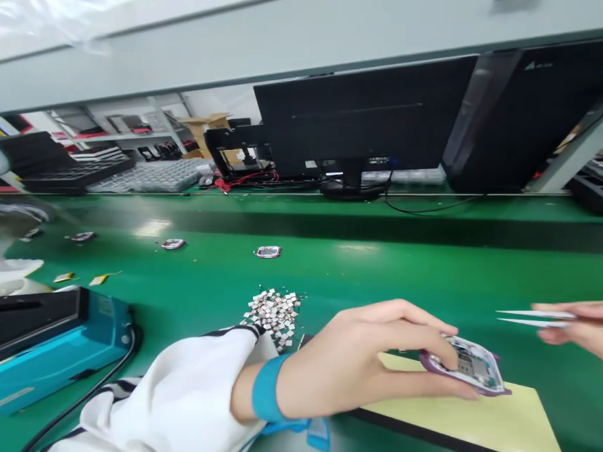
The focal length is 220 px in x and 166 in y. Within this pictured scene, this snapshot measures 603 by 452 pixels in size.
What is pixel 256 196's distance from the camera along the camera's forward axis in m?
0.718

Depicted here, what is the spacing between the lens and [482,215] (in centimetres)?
50.6

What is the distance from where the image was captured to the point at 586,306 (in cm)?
14.2

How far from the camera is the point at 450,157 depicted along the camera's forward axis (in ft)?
2.056

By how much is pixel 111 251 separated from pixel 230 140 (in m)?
0.529

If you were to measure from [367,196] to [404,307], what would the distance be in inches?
20.64

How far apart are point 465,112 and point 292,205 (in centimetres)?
54.0

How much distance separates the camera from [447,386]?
0.378 feet

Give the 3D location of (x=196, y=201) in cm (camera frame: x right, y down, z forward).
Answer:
(-39.4, -11.8, 84.3)

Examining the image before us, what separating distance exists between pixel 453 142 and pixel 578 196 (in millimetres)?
341

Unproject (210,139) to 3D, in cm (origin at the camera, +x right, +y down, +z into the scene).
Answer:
(-27.9, -35.0, 70.0)

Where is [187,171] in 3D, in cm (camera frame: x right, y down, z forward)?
(-44.9, -28.4, 89.8)

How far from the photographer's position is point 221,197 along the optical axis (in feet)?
2.588

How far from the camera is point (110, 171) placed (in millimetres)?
1065

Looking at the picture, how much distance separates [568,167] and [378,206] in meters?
0.418

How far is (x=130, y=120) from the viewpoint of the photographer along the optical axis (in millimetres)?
2693

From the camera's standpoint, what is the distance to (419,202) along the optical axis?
569mm
